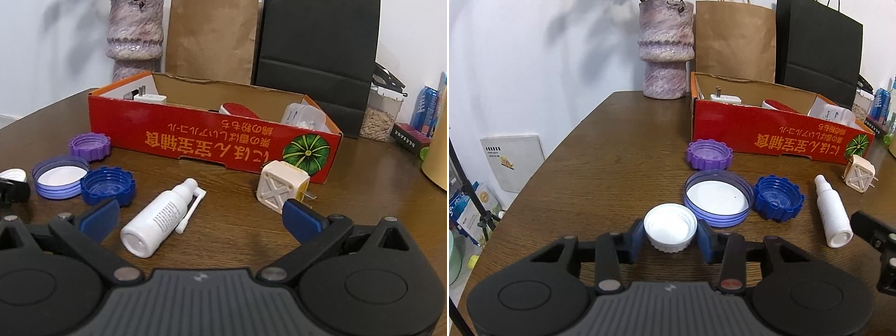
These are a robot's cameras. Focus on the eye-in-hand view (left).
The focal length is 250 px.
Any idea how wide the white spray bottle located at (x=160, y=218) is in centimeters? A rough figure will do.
3 cm
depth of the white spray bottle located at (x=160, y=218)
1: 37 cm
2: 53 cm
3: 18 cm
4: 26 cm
3
